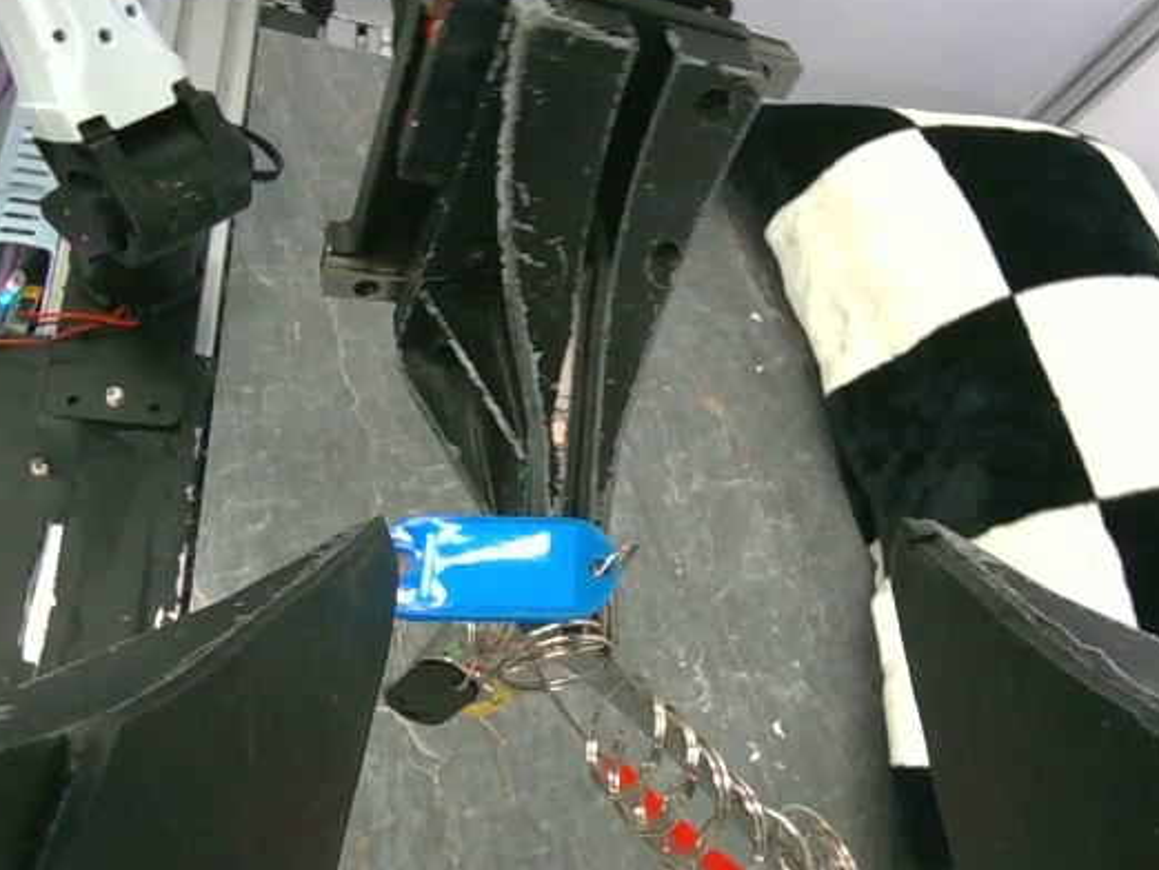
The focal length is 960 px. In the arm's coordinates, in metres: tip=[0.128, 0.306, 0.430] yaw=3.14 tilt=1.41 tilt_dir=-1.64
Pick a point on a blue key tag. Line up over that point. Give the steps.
Blue key tag: pixel (509, 571)
Where the gripper would land: (566, 607)
Offset right in the picture ≈ -0.010 m
Offset up in the picture ≈ 0.006 m
Picture right, in the arm's axes = (cos(yaw), sin(yaw)) = (cos(3.14), sin(3.14)) = (-1.000, 0.002)
Picture up, in the arm's axes = (-sin(yaw), cos(yaw)) = (-0.002, -1.000)
Move = offset right × picture right + offset up × picture up = -0.010 × (-1.000, 0.002) + 0.006 × (-0.002, -1.000) = (0.010, -0.006) m
Target = tip + move = (0.128, 0.306) + (0.010, -0.006) = (0.138, 0.300) m
Length of the move = √(0.010² + (-0.006)²) = 0.012 m
Lined up before moving (within 0.02 m)? 0.012 < 0.02, so yes
